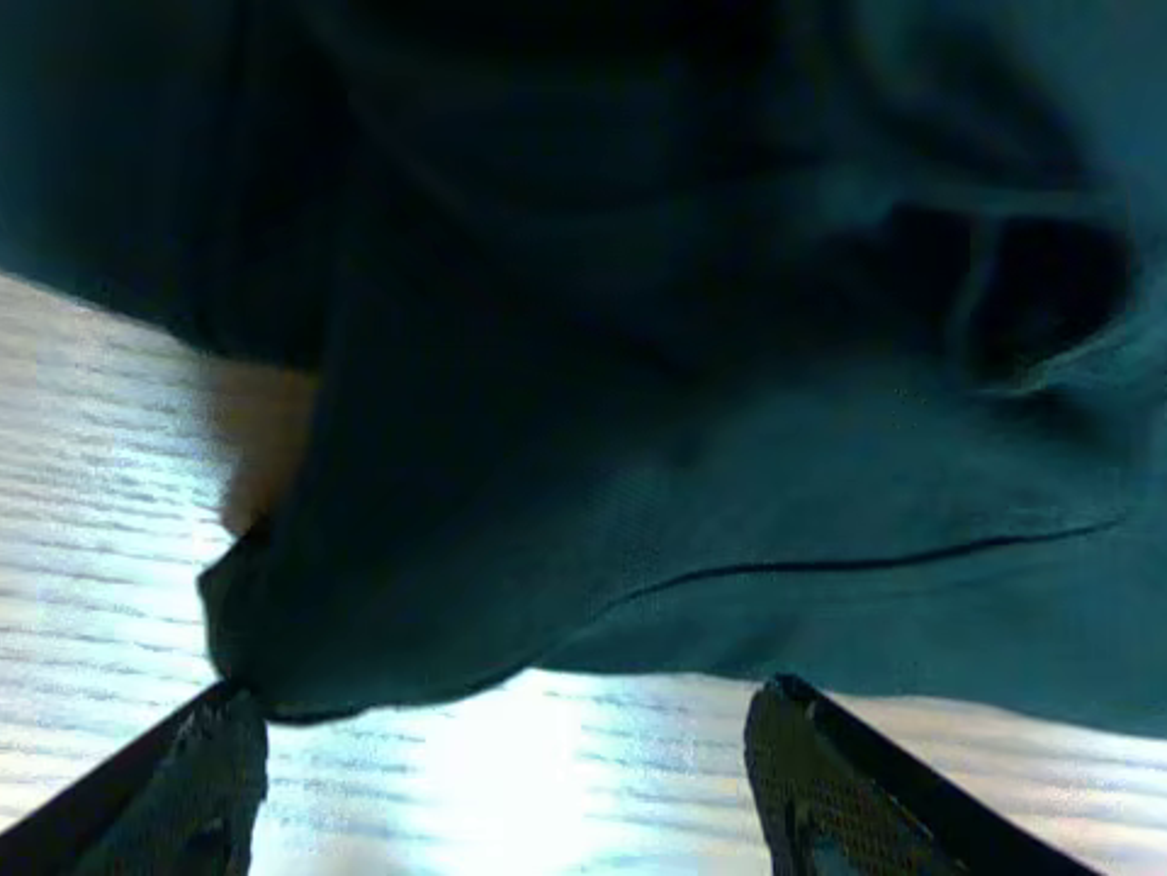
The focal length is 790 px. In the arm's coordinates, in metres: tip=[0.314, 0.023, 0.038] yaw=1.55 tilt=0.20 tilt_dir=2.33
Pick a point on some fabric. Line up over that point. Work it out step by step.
Fabric: pixel (764, 290)
Going straight down, the gripper lands at: (468, 562)
Offset right in the image ≈ 0.049 m
Offset up in the image ≈ 0.045 m
Image right, in the arm's axes = (cos(yaw), sin(yaw)) = (cos(1.55), sin(1.55)) = (0.021, 1.000)
Image up, in the arm's axes = (-sin(yaw), cos(yaw)) = (-1.000, 0.021)
Move = offset right × image right + offset up × image up = 0.049 × (0.021, 1.000) + 0.045 × (-1.000, 0.021) = (-0.044, 0.050) m
New position = tip + move = (0.314, 0.023) + (-0.044, 0.050) = (0.270, 0.073) m
Length of the move = √((-0.044)² + 0.050²) = 0.067 m
Lined up already (within 0.02 m)? 0.067 ≥ 0.02, so no
